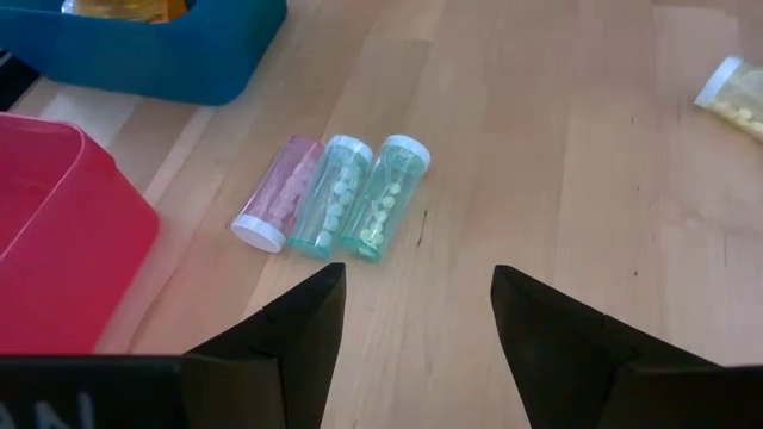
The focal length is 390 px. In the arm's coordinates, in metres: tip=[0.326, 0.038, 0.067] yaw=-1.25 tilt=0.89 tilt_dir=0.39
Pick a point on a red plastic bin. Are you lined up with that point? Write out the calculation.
Red plastic bin: pixel (78, 218)
Spot straight below the gripper: (422, 348)
Gap right in the image ≈ -0.146 m
Gap up in the image ≈ 0.045 m
Image right, in the arm's axes = (cos(yaw), sin(yaw)) = (cos(-1.25), sin(-1.25)) = (0.315, -0.949)
Image up, in the arm's axes = (-sin(yaw), cos(yaw)) = (0.949, 0.315)
Move = gap right * image right + gap up * image up = -0.146 * (0.315, -0.949) + 0.045 * (0.949, 0.315) = (-0.003, 0.153) m
Goal = tip + move = (0.326, 0.038) + (-0.003, 0.153) = (0.323, 0.191) m
Distance to move = sqrt((-0.003)^2 + 0.153^2) = 0.153 m
Lined up (within 0.02 m)? 0.153 >= 0.02, so no
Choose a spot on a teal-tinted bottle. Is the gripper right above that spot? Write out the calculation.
Teal-tinted bottle: pixel (401, 166)
Spot straight below the gripper: (422, 348)
Gap right in the image ≈ -0.006 m
Gap up in the image ≈ 0.086 m
Image right, in the arm's axes = (cos(yaw), sin(yaw)) = (cos(-1.25), sin(-1.25)) = (0.315, -0.949)
Image up, in the arm's axes = (-sin(yaw), cos(yaw)) = (0.949, 0.315)
Move = gap right * image right + gap up * image up = -0.006 * (0.315, -0.949) + 0.086 * (0.949, 0.315) = (0.080, 0.033) m
Goal = tip + move = (0.326, 0.038) + (0.080, 0.033) = (0.406, 0.071) m
Distance to move = sqrt(0.080^2 + 0.033^2) = 0.087 m
Lined up (within 0.02 m)? 0.087 >= 0.02, so no
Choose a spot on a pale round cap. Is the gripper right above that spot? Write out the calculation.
Pale round cap: pixel (253, 230)
Spot straight below the gripper: (422, 348)
Gap right in the image ≈ -0.080 m
Gap up in the image ≈ 0.052 m
Image right, in the arm's axes = (cos(yaw), sin(yaw)) = (cos(-1.25), sin(-1.25)) = (0.315, -0.949)
Image up, in the arm's axes = (-sin(yaw), cos(yaw)) = (0.949, 0.315)
Move = gap right * image right + gap up * image up = -0.080 * (0.315, -0.949) + 0.052 * (0.949, 0.315) = (0.024, 0.092) m
Goal = tip + move = (0.326, 0.038) + (0.024, 0.092) = (0.350, 0.130) m
Distance to move = sqrt(0.024^2 + 0.092^2) = 0.095 m
Lined up (within 0.02 m)? 0.095 >= 0.02, so no
